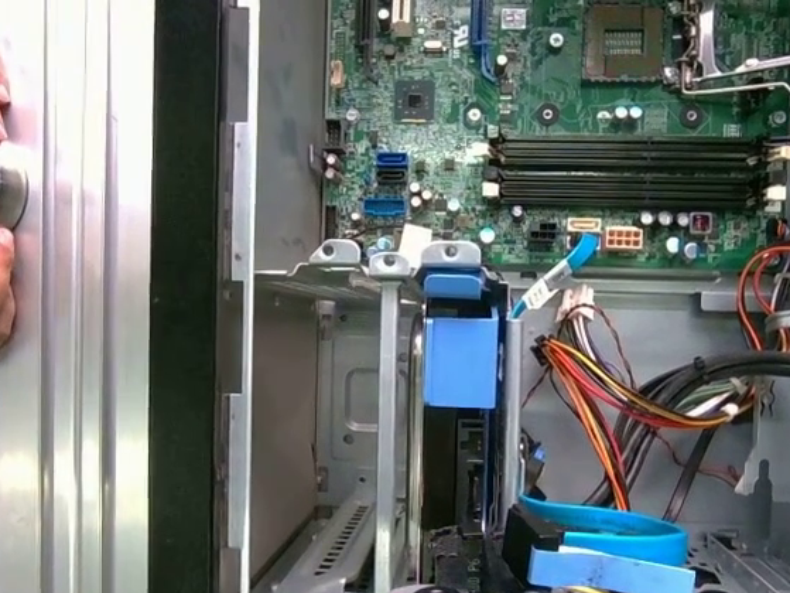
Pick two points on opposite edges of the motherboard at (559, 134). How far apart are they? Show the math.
Physical size ~ 23.6 cm
Edge pixels: (327, 133), (786, 136)
Size in pixels = sqrt((786 - 327)**2 + (136 - 133)**2) = 459 px
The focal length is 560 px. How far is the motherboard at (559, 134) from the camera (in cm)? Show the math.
Distance from the camera = focal length * physical size / size in pixels = 560 * 23.6 / 459 = 28.8 cm
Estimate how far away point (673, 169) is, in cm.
28.9
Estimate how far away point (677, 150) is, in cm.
28.8
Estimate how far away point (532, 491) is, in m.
0.308
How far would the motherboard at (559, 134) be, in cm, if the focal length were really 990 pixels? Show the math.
Distance from the camera = focal length * physical size / size in pixels = 990 * 23.6 / 459 = 50.9 cm
